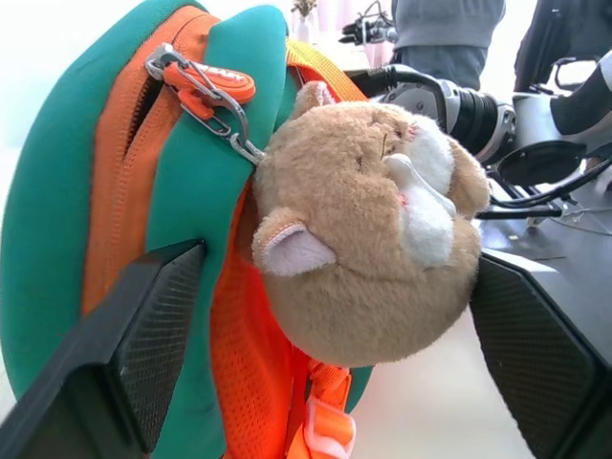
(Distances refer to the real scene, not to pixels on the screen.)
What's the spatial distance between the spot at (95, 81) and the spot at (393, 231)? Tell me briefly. Estimated: 3.6 inches.
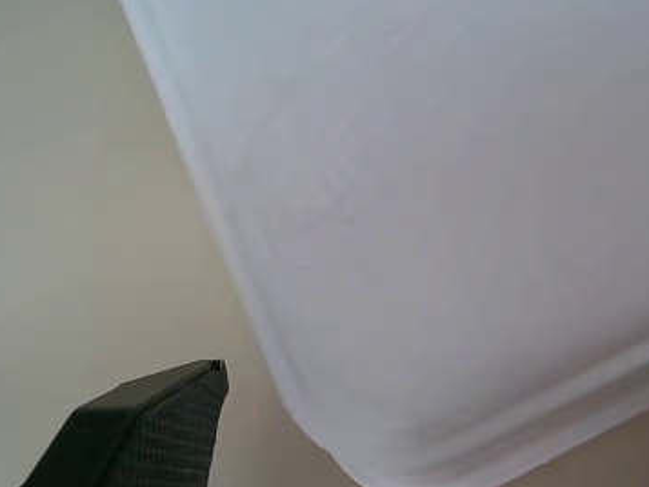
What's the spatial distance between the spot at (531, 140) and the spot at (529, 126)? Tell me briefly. Estimated: 0.1 inches.
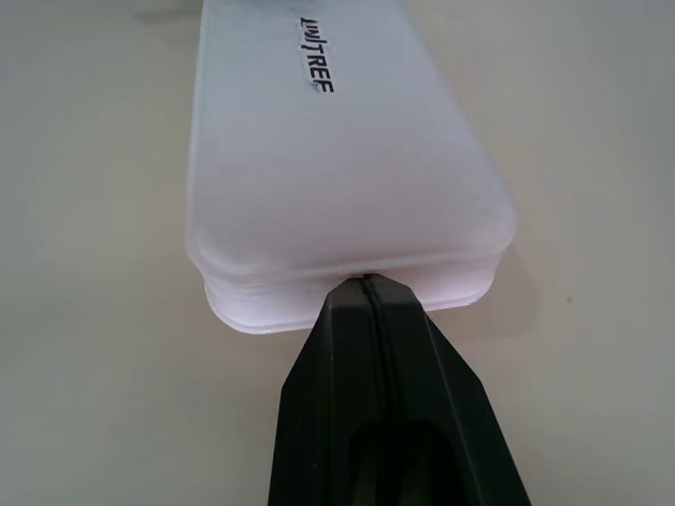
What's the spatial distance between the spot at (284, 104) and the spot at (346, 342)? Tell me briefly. Estimated: 3.0 inches.
